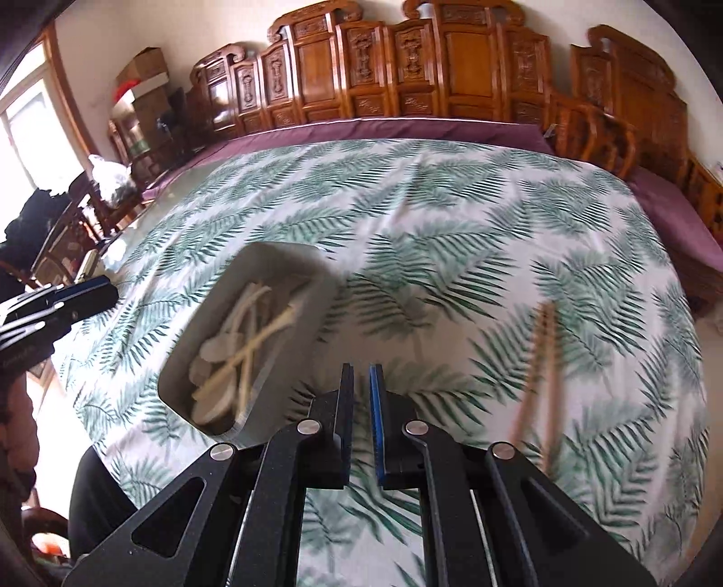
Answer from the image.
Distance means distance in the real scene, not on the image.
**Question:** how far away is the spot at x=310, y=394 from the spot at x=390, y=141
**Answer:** The estimated distance from the spot at x=310, y=394 to the spot at x=390, y=141 is 55.9cm.

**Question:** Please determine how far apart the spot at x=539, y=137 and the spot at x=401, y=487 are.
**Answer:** The spot at x=539, y=137 and the spot at x=401, y=487 sit about 114.8cm from each other.

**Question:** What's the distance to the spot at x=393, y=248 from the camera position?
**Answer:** The spot at x=393, y=248 lies at roughly 33.7cm from the camera.

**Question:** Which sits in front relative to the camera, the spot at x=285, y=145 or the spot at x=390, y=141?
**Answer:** Of the spot at x=285, y=145 and the spot at x=390, y=141, the one in front from the camera's view is the spot at x=390, y=141.

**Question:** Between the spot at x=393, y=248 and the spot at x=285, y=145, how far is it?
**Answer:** The vector from the spot at x=285, y=145 to the spot at x=393, y=248 has a length of 95.9cm.

